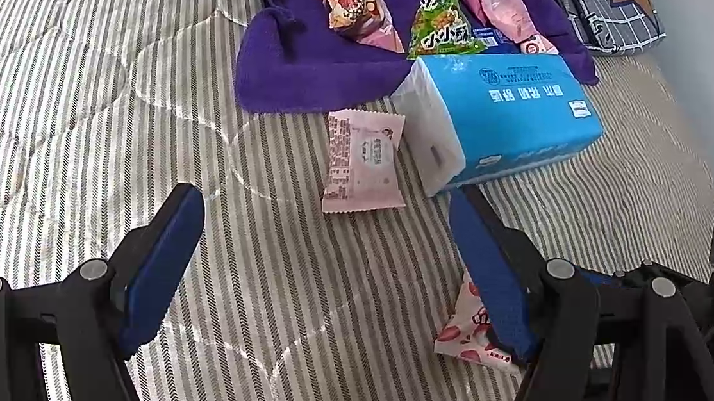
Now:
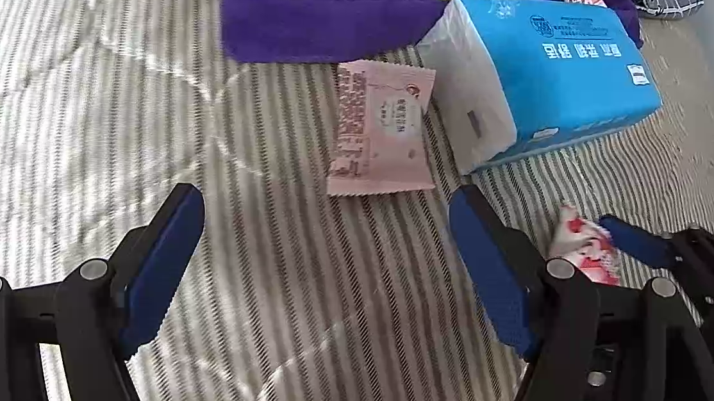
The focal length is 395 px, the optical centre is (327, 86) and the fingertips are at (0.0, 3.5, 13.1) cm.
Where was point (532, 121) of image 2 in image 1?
[478, 152]
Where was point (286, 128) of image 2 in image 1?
[288, 163]
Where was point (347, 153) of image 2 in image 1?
[336, 181]
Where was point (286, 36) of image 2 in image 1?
[286, 91]
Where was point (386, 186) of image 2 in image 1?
[367, 205]
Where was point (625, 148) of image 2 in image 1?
[578, 171]
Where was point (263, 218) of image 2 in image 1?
[273, 232]
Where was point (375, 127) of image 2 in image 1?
[358, 160]
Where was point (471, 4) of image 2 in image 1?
[431, 63]
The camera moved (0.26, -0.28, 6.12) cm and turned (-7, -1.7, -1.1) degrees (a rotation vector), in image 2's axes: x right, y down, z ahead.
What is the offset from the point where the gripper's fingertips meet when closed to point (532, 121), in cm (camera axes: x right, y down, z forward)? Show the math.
Same point in image 1: (478, 152)
Lens distortion: too large to triangulate
Depth by eye ~ 16.6 cm
Right of the camera ~ 9.5 cm
Down from the camera ~ 1.6 cm
Offset = (right, down, depth) - fingertips = (9.5, 1.6, 16.6) - (0.0, 3.5, 13.1) = (9.5, -1.9, 3.5) cm
Between the fingers? no
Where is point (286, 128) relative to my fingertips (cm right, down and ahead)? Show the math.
Same point in image 1: (288, 163)
Lens distortion: too large to triangulate
Depth by eye ~ 20.5 cm
Right of the camera = (x - centre x) * depth / focal length = (286 - 327) * 20.5 / 395 = -2.1 cm
Down from the camera = (y - centre y) * depth / focal length = (128 - 86) * 20.5 / 395 = 2.2 cm
Offset = (right, down, depth) - fingertips = (-2.1, 2.2, 20.5) - (0.0, 3.5, 13.1) = (-2.1, -1.3, 7.4) cm
Between the fingers? no
